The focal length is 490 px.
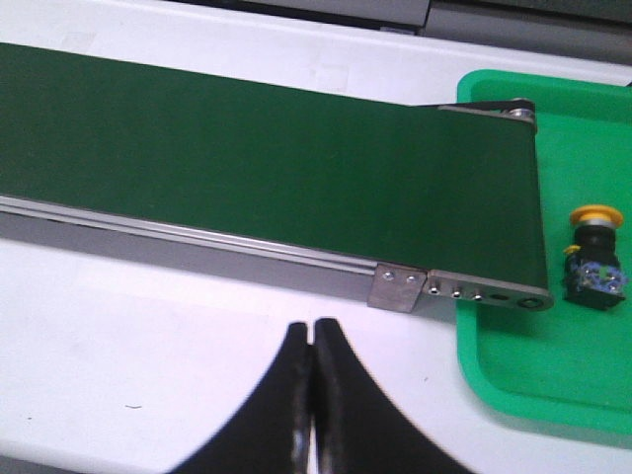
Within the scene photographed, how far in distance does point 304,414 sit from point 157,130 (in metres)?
0.33

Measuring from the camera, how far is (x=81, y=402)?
32.6 centimetres

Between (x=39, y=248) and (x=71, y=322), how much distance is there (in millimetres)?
72

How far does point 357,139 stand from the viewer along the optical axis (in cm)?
37.4

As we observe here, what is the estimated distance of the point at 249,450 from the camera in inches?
2.60

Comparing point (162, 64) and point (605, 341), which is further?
point (162, 64)

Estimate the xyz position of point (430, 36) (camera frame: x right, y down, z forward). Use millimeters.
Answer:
(133, -215, 556)

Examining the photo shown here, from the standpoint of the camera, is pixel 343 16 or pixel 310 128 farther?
pixel 343 16

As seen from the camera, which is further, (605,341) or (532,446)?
(605,341)

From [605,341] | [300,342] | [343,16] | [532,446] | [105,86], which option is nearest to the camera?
[300,342]

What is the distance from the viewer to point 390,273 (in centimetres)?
31.9

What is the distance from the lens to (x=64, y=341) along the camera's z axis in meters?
0.35

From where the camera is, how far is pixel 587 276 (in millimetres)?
362

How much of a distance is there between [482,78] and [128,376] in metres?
0.40

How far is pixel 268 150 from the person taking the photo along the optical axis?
1.198 feet

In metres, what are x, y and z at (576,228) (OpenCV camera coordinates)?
(0.213, 0.002, 0.397)

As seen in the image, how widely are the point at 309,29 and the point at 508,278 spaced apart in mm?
366

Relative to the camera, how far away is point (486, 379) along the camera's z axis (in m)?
0.31

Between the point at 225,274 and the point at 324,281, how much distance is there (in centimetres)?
7.8

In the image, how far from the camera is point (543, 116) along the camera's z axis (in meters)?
0.48

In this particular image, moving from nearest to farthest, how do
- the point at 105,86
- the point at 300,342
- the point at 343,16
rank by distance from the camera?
the point at 300,342 < the point at 105,86 < the point at 343,16

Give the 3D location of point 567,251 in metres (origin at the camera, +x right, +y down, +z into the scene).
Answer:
(0.197, 0.020, 0.379)

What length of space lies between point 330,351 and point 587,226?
1.186 feet
